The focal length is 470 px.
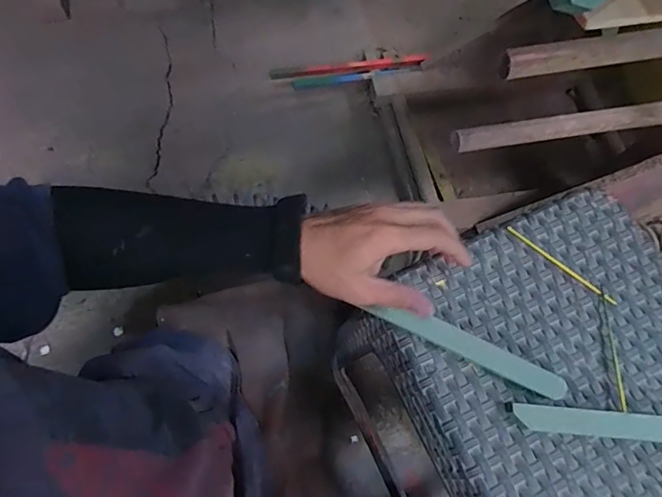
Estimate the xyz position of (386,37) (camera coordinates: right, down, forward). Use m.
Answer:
(0.144, -0.547, 1.232)

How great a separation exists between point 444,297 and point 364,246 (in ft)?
0.410

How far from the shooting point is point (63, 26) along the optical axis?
3.958 feet

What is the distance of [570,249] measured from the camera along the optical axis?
46.8 cm

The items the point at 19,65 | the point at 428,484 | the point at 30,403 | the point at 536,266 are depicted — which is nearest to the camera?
the point at 30,403

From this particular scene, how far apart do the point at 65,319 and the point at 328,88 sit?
73.5cm

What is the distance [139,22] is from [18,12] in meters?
0.319

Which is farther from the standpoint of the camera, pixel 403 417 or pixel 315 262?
pixel 403 417

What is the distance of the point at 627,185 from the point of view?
0.836 m

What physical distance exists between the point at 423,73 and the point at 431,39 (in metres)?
0.202

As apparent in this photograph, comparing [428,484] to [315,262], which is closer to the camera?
[315,262]

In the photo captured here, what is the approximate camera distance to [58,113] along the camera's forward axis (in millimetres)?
1132

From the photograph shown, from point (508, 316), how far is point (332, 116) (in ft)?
2.554

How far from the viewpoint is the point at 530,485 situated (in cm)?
38.4

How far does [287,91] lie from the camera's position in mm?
1107

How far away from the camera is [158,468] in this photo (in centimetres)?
34.7

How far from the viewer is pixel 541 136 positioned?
2.192ft

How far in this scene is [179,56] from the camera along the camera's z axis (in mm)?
1165

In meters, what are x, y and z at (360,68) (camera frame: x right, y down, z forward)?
(0.069, -0.423, 1.114)

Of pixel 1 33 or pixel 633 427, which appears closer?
pixel 633 427

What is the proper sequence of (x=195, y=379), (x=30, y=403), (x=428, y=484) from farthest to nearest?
1. (x=428, y=484)
2. (x=195, y=379)
3. (x=30, y=403)

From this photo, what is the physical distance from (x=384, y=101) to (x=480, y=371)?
0.796 m

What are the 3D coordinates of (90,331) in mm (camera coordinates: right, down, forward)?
(-440, 152, 867)
